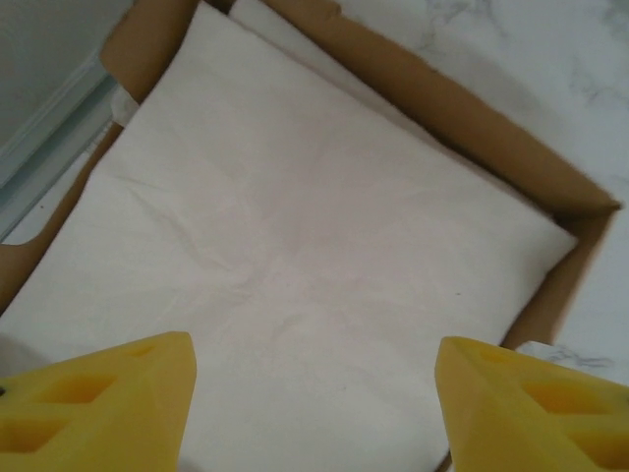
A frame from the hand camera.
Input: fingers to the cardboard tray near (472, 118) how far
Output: The cardboard tray near (472, 118) is 124 mm away.
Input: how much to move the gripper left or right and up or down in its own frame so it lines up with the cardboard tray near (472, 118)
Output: Move the gripper 65 mm to the right and 35 mm up.
